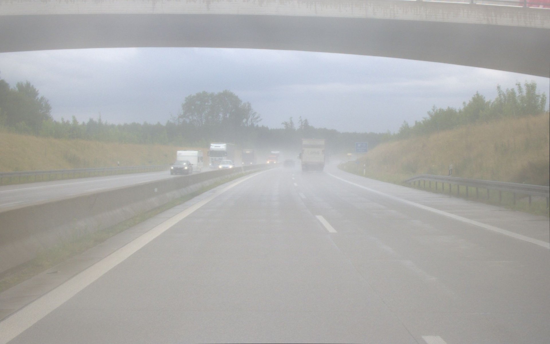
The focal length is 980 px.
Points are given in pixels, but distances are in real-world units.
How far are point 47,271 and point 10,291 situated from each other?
6.53 feet

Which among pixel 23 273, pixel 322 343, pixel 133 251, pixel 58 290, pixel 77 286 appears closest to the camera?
pixel 322 343

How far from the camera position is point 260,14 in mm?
36261

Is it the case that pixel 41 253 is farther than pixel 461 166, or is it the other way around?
pixel 461 166

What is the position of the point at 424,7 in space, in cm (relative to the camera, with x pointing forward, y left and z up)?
(3626, -560, 590)

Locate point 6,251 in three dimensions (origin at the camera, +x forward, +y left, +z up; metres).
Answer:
(12.49, 3.40, -1.05)

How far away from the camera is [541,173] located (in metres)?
45.1

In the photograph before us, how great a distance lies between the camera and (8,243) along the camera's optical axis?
1281cm

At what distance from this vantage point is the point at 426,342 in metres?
8.22

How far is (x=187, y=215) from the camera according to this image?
25675 millimetres

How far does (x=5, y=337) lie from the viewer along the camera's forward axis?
329 inches

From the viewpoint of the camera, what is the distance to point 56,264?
1370 centimetres

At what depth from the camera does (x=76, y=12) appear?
3625 centimetres

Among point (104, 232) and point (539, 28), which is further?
point (539, 28)

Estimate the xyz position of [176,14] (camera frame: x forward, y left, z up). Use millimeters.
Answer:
(36459, 3575, 5675)

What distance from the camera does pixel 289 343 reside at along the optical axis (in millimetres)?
8070

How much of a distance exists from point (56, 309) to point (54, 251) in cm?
467

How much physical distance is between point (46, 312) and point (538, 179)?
3862 cm

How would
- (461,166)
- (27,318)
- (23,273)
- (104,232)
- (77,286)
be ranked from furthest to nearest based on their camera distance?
(461,166) > (104,232) > (23,273) > (77,286) > (27,318)

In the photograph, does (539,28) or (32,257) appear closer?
(32,257)

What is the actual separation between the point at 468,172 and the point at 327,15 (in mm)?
12314

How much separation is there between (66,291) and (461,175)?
1388 inches

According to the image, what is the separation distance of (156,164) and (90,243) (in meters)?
14.3
